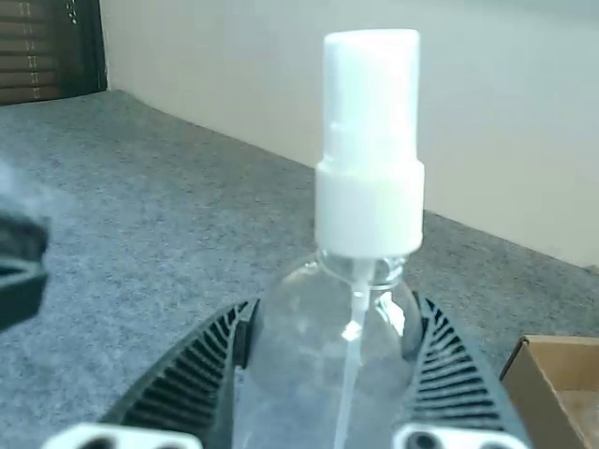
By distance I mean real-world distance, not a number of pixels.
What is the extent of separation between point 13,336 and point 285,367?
0.778 ft

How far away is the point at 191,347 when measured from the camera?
92mm

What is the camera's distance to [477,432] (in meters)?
0.076

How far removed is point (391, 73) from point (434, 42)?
15.24 inches

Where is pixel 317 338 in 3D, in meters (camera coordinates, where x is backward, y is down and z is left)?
(-0.090, 0.024, -0.002)

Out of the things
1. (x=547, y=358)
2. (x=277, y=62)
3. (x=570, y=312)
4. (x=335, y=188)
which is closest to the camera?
(x=335, y=188)

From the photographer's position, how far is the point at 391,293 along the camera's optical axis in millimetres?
89

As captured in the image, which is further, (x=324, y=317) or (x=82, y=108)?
(x=82, y=108)

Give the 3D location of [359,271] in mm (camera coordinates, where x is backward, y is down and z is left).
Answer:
(-85, 9, -10)

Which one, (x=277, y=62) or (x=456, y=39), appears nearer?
(x=456, y=39)

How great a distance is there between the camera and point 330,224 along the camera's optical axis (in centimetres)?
8.3

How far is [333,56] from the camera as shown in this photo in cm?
7.5

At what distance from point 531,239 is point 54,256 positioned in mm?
430

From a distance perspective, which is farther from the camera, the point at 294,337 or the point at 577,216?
the point at 577,216

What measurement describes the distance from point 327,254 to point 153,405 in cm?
4.3

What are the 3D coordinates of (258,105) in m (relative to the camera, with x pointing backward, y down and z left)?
(-0.555, -0.158, 0.067)

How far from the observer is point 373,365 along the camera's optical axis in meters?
0.089

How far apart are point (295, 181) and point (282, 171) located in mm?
30

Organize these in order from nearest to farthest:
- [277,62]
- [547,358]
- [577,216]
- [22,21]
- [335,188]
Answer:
[335,188], [547,358], [577,216], [277,62], [22,21]

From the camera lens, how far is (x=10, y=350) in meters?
0.244

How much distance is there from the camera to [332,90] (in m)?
0.077

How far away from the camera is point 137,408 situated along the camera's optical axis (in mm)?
76

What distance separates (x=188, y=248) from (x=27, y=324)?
4.89 inches
